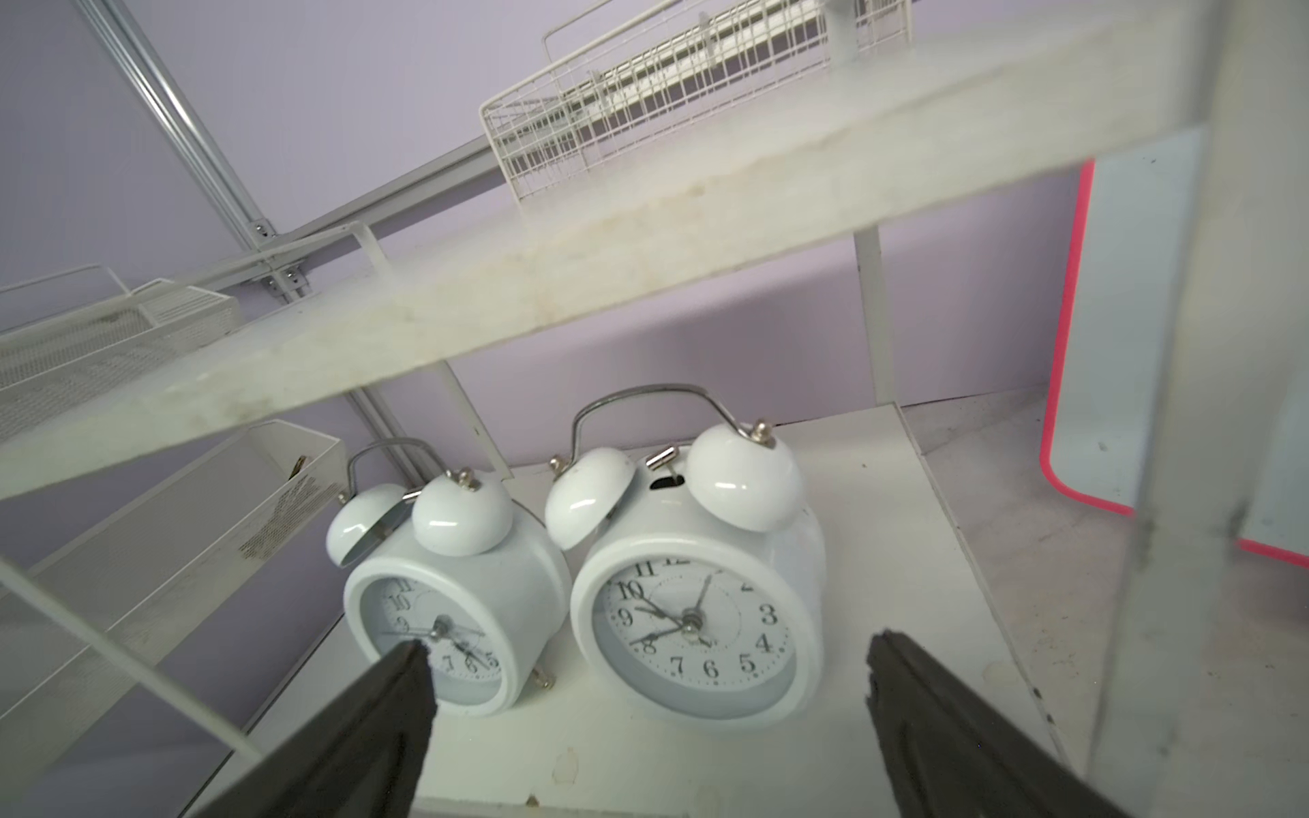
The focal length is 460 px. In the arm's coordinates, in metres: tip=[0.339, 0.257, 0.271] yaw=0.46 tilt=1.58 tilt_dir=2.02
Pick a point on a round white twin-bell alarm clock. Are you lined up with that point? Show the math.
Round white twin-bell alarm clock: pixel (457, 581)
Going straight down, the gripper lands at: (649, 661)
Offset right in the image: about -0.079 m
Offset up in the image: about 0.058 m
Image right, in the arm's axes = (cos(yaw), sin(yaw)) = (cos(0.46), sin(0.46)) = (0.896, 0.444)
Image up, in the arm's axes = (-sin(yaw), cos(yaw)) = (-0.444, 0.896)
Move = offset right * image right + offset up * image up = -0.079 * (0.896, 0.444) + 0.058 * (-0.444, 0.896) = (-0.097, 0.017) m
Goal = tip + move = (0.339, 0.257) + (-0.097, 0.017) = (0.242, 0.274) m
Length of the move = sqrt((-0.097)^2 + 0.017^2) = 0.098 m
Lined up (within 0.02 m)? 0.098 >= 0.02, so no
